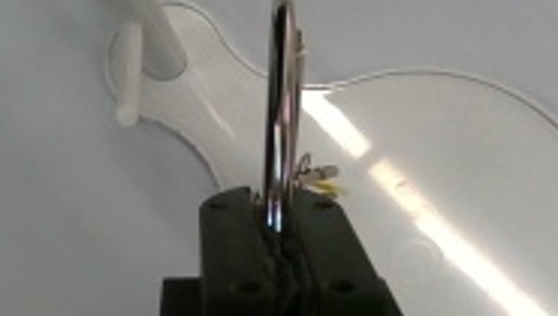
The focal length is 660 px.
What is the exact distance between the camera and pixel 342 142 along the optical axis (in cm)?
30.3

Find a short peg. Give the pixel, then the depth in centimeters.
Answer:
(128, 82), 21.7 centimeters

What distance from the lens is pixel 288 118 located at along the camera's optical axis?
122 mm

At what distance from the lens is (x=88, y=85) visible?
31.7 centimetres

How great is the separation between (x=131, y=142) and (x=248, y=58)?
69mm

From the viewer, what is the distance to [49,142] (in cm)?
31.4

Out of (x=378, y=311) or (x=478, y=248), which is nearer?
(x=378, y=311)

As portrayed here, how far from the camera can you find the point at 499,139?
30.3cm

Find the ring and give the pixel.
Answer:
(279, 91)

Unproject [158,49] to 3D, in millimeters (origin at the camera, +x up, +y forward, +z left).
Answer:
(45, 270, 50)

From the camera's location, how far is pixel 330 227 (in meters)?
0.105

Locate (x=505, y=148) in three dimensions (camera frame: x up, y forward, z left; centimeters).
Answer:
(0.3, 30.2, -9.9)

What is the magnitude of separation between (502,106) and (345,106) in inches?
2.71

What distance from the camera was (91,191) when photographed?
310 millimetres

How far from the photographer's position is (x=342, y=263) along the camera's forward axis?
0.089 meters

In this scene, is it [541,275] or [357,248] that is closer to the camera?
[357,248]

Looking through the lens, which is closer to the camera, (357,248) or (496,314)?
(357,248)

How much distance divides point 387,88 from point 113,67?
131 mm
